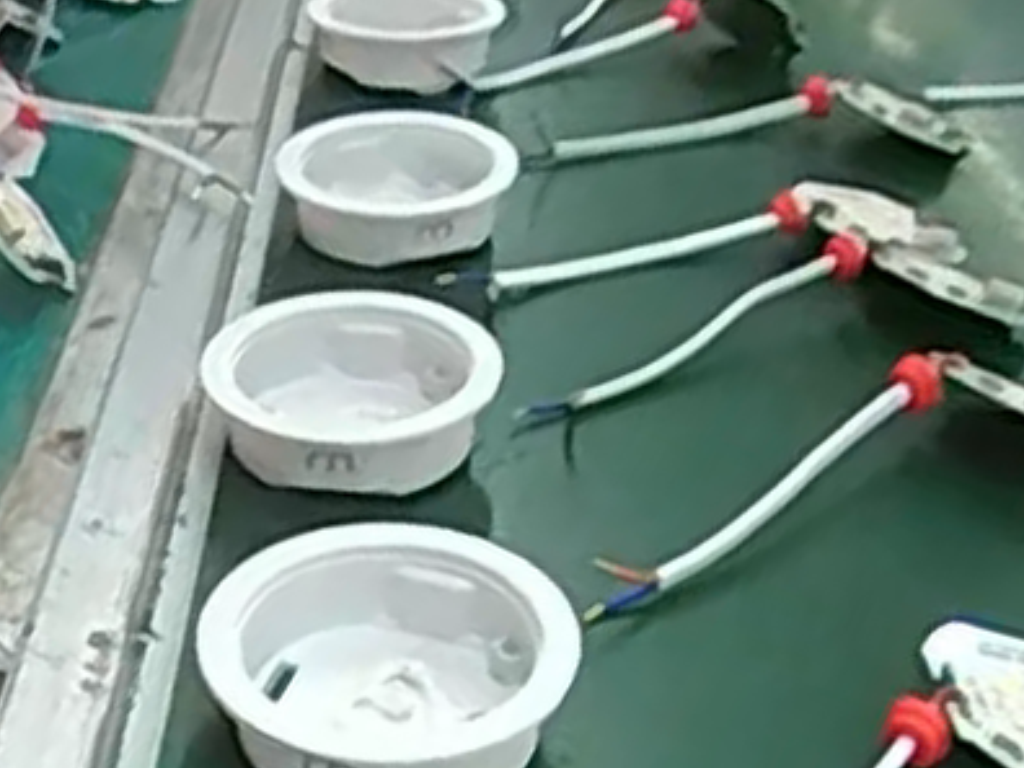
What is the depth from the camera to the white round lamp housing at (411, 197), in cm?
56.2
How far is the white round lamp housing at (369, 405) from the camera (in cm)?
45.1
